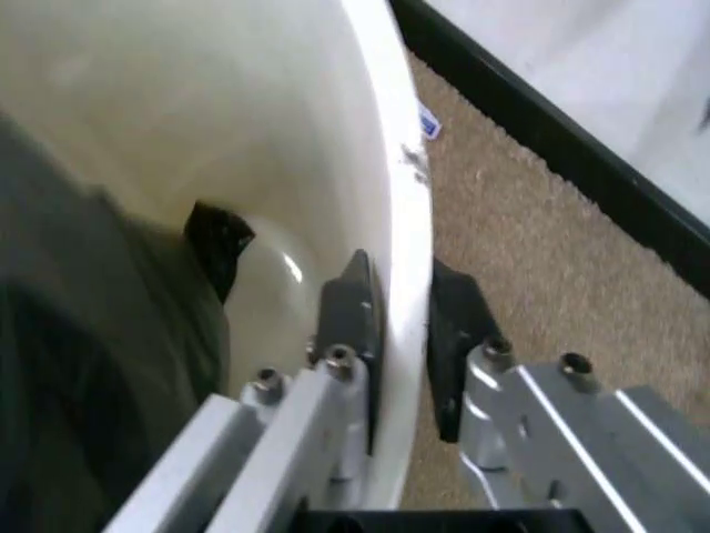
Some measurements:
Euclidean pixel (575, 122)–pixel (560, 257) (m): 0.098
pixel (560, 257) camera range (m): 0.361
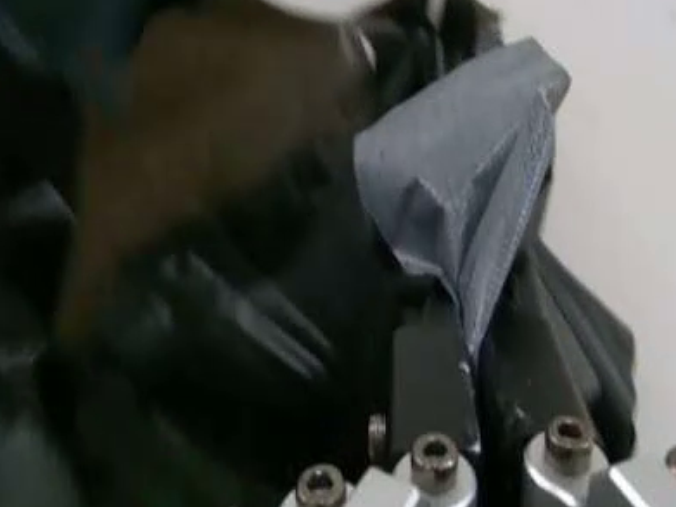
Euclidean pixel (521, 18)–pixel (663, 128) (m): 0.098
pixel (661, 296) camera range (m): 0.317
